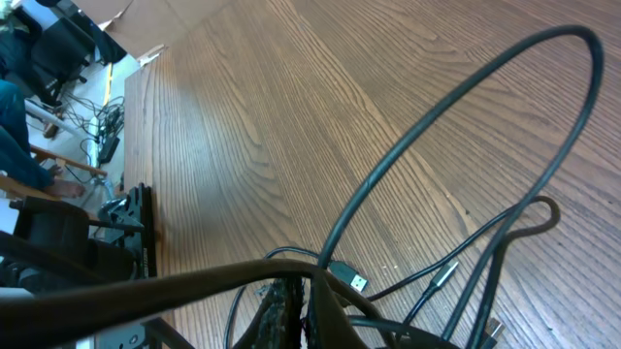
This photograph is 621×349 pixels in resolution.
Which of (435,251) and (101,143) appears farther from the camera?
(101,143)

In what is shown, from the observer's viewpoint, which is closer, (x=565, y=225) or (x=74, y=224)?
(x=565, y=225)

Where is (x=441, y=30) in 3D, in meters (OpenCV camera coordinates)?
(0.182, -0.194, 0.425)

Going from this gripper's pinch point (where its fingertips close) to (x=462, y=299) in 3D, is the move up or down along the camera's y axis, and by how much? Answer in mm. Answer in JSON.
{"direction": "down", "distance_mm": 73}

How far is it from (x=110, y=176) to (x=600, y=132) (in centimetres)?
270.2

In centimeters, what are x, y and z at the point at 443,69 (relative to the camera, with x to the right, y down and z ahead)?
(17.0, -13.0, 39.2)

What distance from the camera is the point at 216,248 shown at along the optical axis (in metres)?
0.403

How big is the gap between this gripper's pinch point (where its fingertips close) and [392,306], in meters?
0.226

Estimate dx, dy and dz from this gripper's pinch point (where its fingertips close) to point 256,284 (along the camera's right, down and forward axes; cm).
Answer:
(-5.8, 9.1, 26.1)

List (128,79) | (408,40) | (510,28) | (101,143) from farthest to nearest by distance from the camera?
(101,143)
(128,79)
(408,40)
(510,28)

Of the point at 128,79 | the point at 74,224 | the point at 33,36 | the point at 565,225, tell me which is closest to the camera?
the point at 565,225

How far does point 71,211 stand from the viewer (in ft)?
1.090

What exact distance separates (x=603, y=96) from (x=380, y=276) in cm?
27.5

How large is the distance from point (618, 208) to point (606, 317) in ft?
0.289

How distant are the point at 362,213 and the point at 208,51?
1.693 feet

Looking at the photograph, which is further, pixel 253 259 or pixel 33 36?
pixel 33 36

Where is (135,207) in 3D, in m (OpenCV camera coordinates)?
(-0.259, 0.052, 0.470)

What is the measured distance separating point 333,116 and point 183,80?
381 millimetres

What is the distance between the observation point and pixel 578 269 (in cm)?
24.6

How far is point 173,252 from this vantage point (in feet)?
1.415

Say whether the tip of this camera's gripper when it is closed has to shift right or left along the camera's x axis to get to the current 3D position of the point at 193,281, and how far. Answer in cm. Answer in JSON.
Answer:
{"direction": "left", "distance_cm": 2.3}

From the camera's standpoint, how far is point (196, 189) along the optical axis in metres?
0.473

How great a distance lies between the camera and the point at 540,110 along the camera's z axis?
0.318 metres

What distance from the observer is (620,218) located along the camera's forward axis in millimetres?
251

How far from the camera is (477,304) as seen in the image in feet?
0.857

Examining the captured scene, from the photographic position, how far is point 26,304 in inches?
1.54

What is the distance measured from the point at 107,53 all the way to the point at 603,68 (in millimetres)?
4127
